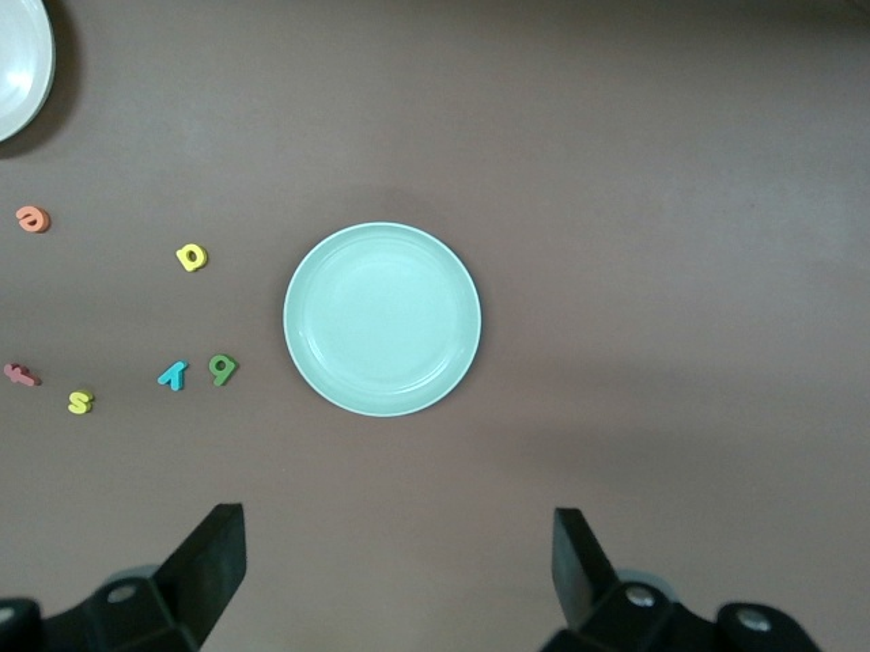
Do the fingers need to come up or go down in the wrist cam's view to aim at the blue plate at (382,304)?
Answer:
Shift up.
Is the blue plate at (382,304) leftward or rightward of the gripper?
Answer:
left
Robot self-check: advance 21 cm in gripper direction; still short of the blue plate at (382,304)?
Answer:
yes
